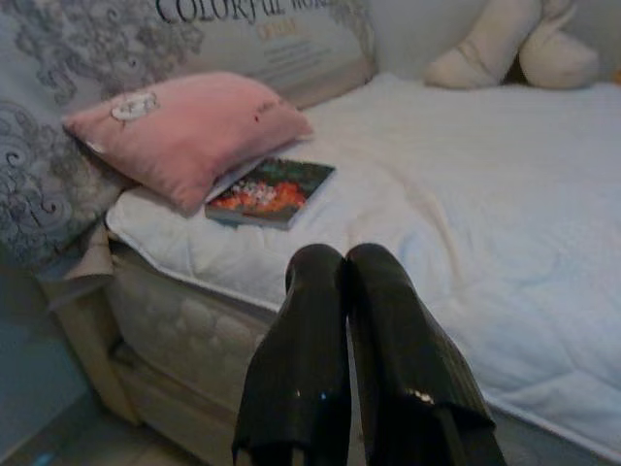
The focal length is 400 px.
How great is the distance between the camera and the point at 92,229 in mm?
640

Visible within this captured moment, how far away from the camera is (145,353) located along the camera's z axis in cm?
69.2

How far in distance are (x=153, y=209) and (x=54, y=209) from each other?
0.148 m

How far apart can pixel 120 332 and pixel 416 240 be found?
0.605m

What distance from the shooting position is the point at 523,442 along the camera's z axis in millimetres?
351

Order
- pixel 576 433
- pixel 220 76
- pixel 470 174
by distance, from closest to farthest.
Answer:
pixel 576 433 < pixel 470 174 < pixel 220 76

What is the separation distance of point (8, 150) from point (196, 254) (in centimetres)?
31.8

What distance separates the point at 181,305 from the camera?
0.564 metres

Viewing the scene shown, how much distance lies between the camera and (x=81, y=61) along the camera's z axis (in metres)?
0.668

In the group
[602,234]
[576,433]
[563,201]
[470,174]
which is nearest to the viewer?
[576,433]

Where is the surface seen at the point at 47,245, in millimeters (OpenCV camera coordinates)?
(-411, 17, 602)

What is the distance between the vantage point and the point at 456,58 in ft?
3.971

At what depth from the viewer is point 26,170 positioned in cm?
58.3

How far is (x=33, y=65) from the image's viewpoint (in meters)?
0.611

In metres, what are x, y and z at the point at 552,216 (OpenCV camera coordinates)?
(0.317, -0.023, 0.524)

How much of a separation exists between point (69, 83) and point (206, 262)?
0.407 m

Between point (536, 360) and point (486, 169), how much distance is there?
0.395m

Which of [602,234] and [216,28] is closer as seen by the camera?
[602,234]

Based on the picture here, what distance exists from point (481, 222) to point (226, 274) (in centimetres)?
34.4

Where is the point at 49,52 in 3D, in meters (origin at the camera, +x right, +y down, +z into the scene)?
(-0.425, -0.291, 0.629)

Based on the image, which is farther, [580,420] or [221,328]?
[221,328]

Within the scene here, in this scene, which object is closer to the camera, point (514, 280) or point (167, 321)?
point (514, 280)

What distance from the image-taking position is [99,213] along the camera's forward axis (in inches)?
25.40
